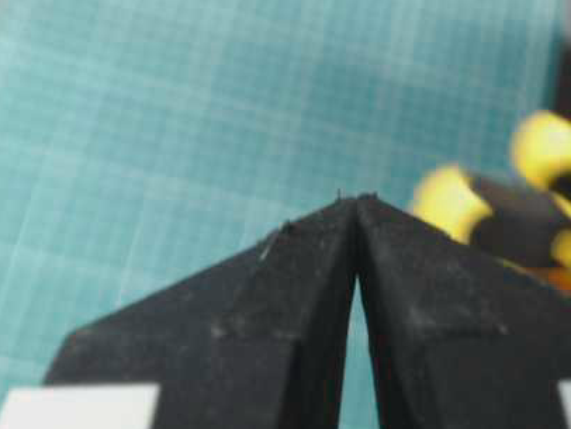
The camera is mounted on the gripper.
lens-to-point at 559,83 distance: 49.3 cm.
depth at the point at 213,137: 45.6 cm.
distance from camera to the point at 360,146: 46.8 cm.
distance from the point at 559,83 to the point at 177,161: 21.2 cm.
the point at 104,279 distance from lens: 42.8 cm.
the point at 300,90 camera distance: 47.0 cm.
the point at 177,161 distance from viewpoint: 45.1 cm.
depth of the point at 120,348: 7.9 cm.
